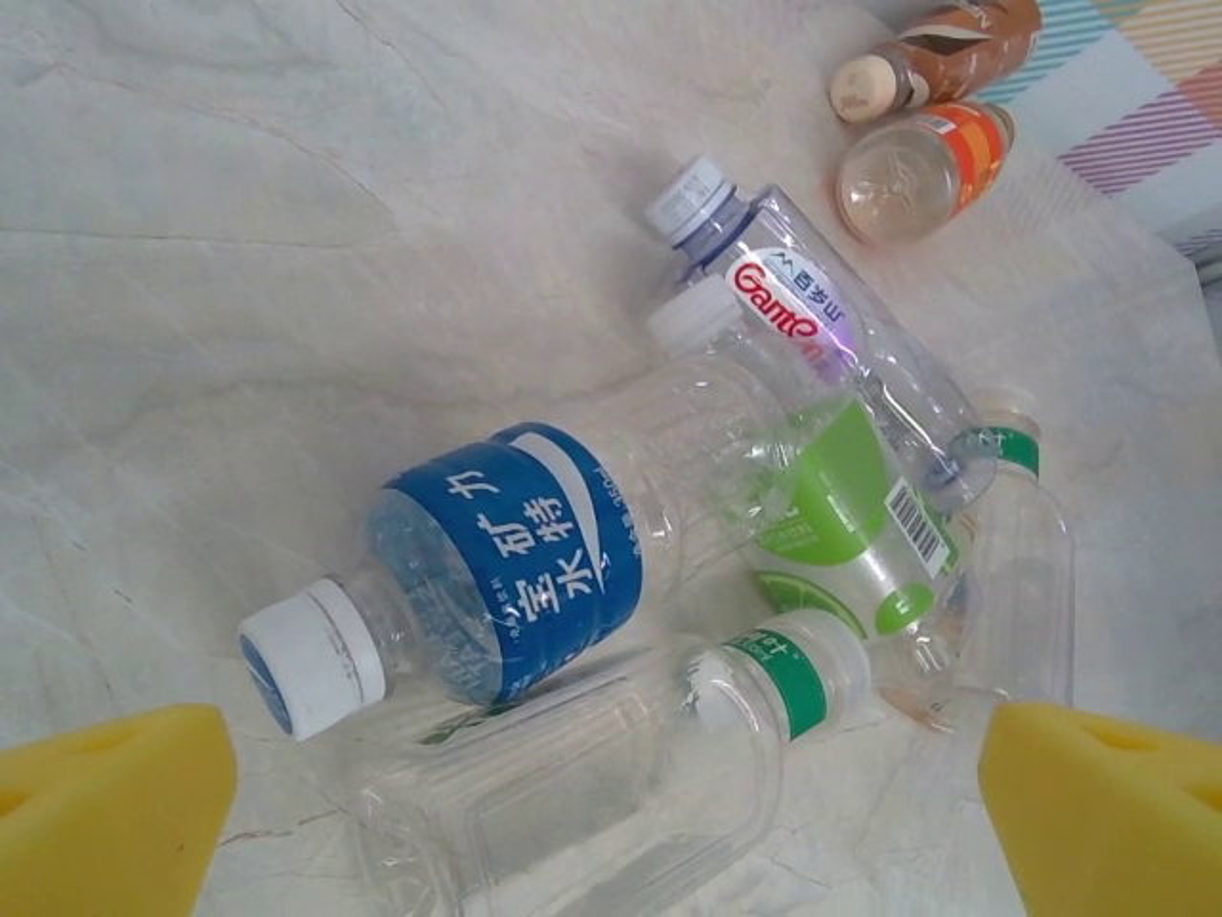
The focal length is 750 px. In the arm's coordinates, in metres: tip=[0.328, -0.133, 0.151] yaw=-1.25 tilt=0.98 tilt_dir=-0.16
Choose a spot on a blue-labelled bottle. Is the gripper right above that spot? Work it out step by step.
Blue-labelled bottle: pixel (524, 543)
Spot straight below the gripper: (320, 752)
Offset right in the picture ≈ 0.022 m
Offset up in the picture ≈ 0.044 m
Picture right, in the arm's axes = (cos(yaw), sin(yaw)) = (cos(-1.25), sin(-1.25)) = (0.315, -0.949)
Picture up, in the arm's axes = (-sin(yaw), cos(yaw)) = (0.949, 0.315)
Move = offset right * picture right + offset up * picture up = 0.022 * (0.315, -0.949) + 0.044 * (0.949, 0.315) = (0.049, -0.007) m
New position = tip + move = (0.328, -0.133) + (0.049, -0.007) = (0.377, -0.140) m
Distance to move = sqrt(0.049^2 + (-0.007)^2) = 0.049 m
Lined up (within 0.02 m)? 0.049 >= 0.02, so no
